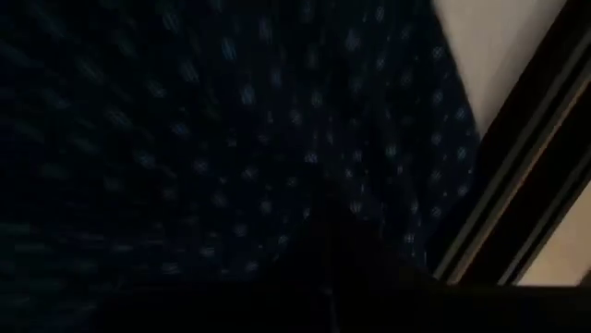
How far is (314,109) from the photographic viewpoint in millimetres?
133

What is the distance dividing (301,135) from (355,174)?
36 millimetres

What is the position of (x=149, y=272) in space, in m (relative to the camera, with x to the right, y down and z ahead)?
(-0.065, 0.046, 0.131)

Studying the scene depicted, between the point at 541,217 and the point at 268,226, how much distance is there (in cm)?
17.6

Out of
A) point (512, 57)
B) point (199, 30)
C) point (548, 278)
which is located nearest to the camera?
point (199, 30)

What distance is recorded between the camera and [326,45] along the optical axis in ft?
0.405

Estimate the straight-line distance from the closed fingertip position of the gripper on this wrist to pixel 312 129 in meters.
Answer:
0.044

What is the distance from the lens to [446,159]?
6.31 inches

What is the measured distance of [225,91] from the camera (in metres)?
0.116

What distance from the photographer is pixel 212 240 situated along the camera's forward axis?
0.137 m

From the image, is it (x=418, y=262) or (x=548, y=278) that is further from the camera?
(x=548, y=278)

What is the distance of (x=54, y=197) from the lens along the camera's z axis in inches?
4.29

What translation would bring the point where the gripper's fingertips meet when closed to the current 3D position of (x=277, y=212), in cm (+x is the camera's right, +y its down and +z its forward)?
(-2.0, 0.3, 3.3)

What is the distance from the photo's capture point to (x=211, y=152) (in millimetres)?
123

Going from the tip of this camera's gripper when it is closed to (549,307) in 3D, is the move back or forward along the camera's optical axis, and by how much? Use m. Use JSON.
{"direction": "back", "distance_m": 0.074}

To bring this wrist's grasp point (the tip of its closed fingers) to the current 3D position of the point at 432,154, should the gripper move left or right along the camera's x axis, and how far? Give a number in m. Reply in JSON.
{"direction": "right", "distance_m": 0.061}

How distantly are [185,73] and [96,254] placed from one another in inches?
3.23

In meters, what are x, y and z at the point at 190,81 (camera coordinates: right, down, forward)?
(-0.039, -0.032, 0.111)

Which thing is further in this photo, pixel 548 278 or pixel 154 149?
pixel 548 278

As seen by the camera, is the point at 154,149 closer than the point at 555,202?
Yes

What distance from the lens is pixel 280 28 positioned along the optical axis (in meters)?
0.117

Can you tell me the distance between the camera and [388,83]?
14.3 cm

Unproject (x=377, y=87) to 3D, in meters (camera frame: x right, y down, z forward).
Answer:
(0.037, -0.037, 0.138)

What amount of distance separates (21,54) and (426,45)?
0.154m

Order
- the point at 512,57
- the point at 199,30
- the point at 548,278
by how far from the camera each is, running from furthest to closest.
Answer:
the point at 548,278 > the point at 512,57 > the point at 199,30

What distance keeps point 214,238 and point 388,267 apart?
0.307ft

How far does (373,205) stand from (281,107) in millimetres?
73
